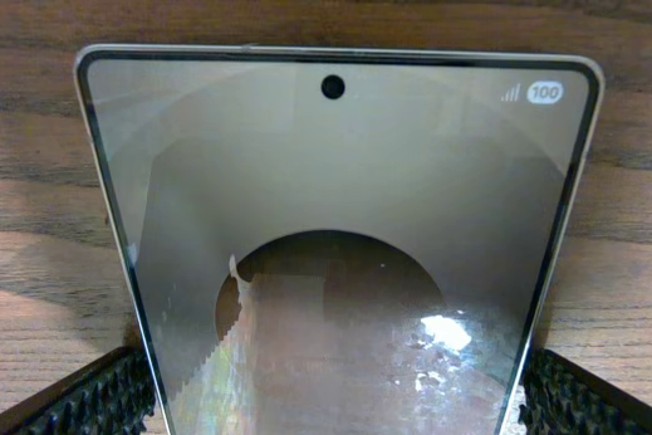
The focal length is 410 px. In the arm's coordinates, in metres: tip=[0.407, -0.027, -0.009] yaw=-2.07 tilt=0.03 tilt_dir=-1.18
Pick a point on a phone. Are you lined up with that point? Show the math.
Phone: pixel (341, 252)
Spot straight below the gripper: (340, 371)
Error right in the picture ≈ 0.001 m
Error up in the picture ≈ 0.034 m
Picture right, in the arm's axes = (cos(yaw), sin(yaw)) = (cos(-2.07), sin(-2.07)) = (-0.479, -0.878)
Picture up, in the arm's axes = (-sin(yaw), cos(yaw)) = (0.878, -0.479)
Move = error right × picture right + error up × picture up = 0.001 × (-0.479, -0.878) + 0.034 × (0.878, -0.479) = (0.029, -0.017) m
Target = tip + move = (0.407, -0.027) + (0.029, -0.017) = (0.436, -0.044) m
Length of the move = √(0.029² + (-0.017)²) = 0.034 m
Lined up (within 0.02 m)? 0.034 ≥ 0.02, so no
